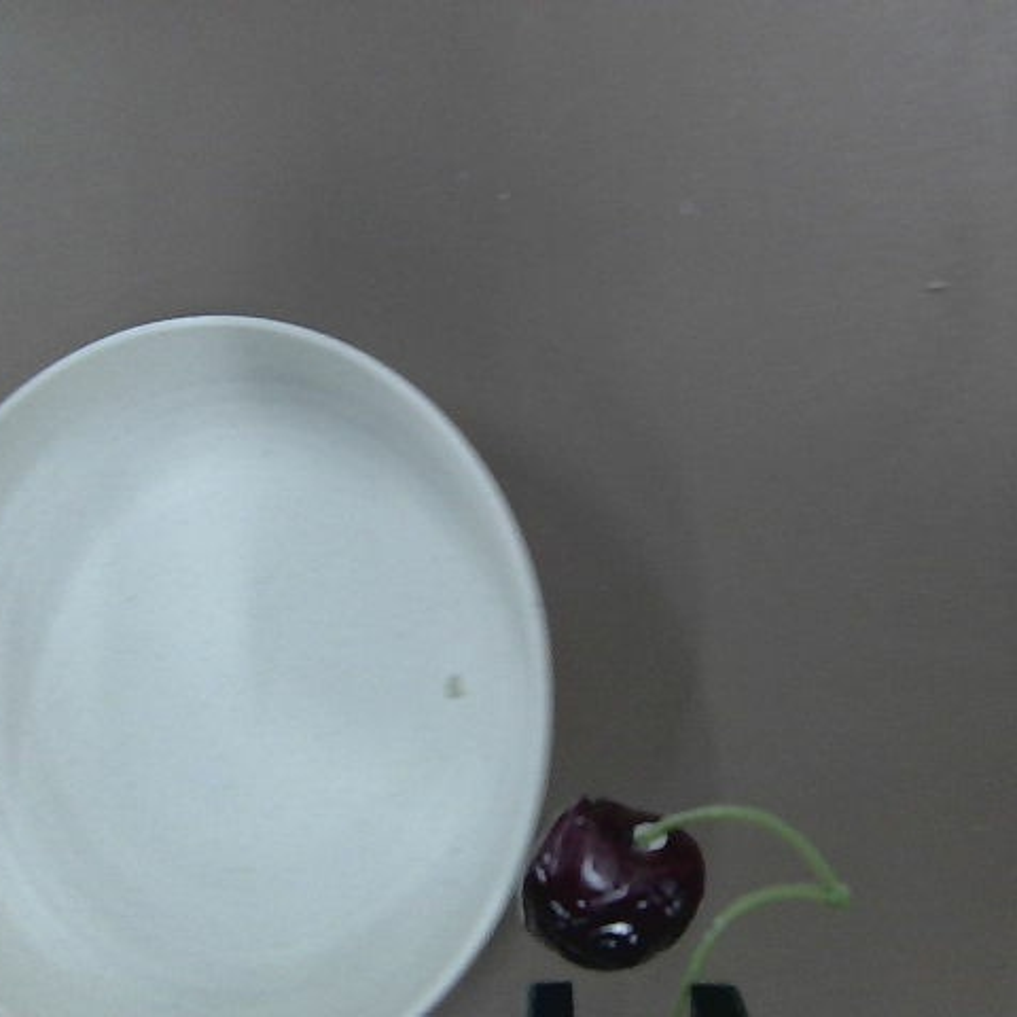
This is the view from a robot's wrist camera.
> 13 millimetres of clearance, enough for the cherry at pixel column 609, row 899? Return a boolean.
False
> What distance is the cherry at pixel column 609, row 899 from the camera at? Answer in mm. Tell me briefly.
Depth: 160 millimetres.
